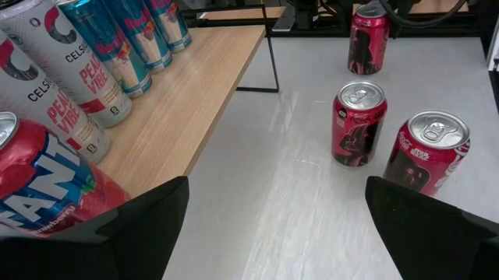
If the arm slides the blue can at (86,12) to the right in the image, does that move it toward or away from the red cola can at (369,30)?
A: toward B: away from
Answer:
A: toward
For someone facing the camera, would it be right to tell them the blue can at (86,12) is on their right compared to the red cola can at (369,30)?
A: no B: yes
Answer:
B: yes
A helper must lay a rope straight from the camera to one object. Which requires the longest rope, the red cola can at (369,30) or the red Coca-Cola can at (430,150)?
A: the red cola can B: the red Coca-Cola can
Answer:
A: the red cola can
